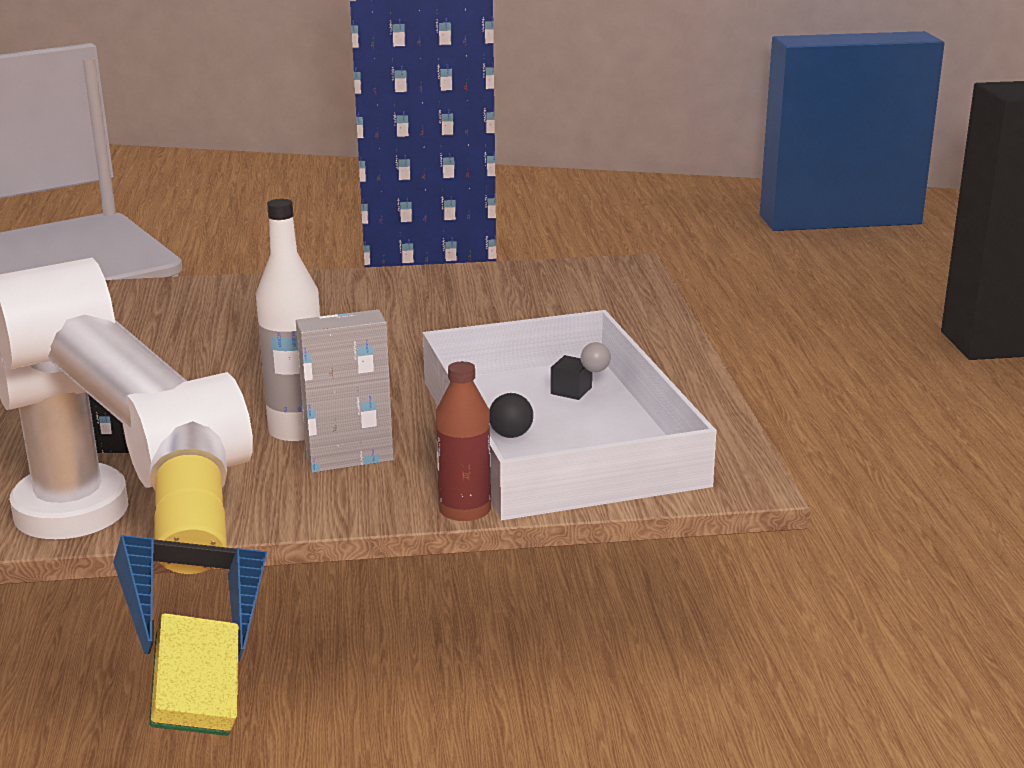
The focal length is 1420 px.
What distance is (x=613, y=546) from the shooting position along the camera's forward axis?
2.840 m

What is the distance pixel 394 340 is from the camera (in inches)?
81.45

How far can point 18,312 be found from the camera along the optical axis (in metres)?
1.406

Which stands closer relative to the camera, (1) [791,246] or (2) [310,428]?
(2) [310,428]

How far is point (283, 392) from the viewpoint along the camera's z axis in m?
1.759

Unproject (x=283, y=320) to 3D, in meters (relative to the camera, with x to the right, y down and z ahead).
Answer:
(-0.276, -0.077, 1.717)

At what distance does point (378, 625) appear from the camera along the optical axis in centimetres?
260.2

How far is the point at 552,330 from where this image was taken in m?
1.956

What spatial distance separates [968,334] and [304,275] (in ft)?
7.753

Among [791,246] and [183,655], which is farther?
[791,246]

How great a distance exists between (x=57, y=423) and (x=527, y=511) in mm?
527

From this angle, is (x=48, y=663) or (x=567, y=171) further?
(x=567, y=171)

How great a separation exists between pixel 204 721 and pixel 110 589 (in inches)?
63.92

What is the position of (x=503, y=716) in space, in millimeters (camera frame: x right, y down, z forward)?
(-14, 554, 2365)

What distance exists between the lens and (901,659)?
2498 millimetres

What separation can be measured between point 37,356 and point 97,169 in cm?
192.3

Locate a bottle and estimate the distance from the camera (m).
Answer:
(278, 323), 1.719 m

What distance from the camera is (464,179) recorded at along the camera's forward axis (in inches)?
138.70
